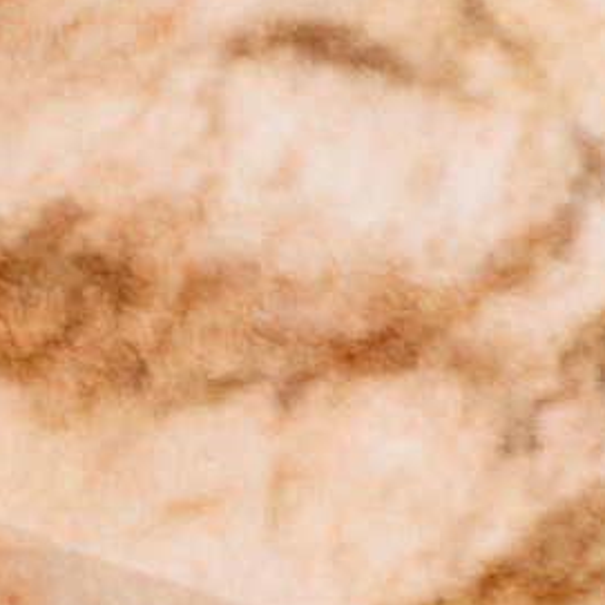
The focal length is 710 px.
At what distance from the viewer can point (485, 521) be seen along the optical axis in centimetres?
211

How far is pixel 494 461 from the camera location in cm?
217

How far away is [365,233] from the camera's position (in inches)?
85.3

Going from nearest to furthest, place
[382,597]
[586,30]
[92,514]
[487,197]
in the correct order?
[92,514], [382,597], [487,197], [586,30]

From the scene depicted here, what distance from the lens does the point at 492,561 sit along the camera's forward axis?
209cm

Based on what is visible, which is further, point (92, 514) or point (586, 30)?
point (586, 30)

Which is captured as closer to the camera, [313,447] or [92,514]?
[92,514]

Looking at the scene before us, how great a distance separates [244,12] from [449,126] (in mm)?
695

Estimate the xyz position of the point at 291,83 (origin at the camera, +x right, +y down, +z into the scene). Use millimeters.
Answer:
(-53, -595, 2172)

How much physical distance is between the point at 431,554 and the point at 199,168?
125 centimetres

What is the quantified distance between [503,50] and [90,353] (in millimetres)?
1605

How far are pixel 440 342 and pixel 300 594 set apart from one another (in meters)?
0.83

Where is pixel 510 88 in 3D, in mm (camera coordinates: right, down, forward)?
(607, -628, 2497)

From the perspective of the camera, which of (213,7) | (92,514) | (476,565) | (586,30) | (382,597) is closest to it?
(92,514)

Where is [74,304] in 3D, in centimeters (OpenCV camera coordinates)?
(-63, 1, 191)

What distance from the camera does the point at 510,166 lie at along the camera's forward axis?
2432 millimetres

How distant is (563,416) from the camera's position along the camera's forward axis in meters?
2.31

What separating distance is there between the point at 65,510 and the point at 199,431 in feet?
1.31

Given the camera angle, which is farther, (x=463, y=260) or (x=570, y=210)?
(x=570, y=210)

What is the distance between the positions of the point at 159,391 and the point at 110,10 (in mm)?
1245

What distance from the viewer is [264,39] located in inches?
85.3

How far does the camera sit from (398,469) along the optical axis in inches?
80.1

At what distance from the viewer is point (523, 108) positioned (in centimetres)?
250
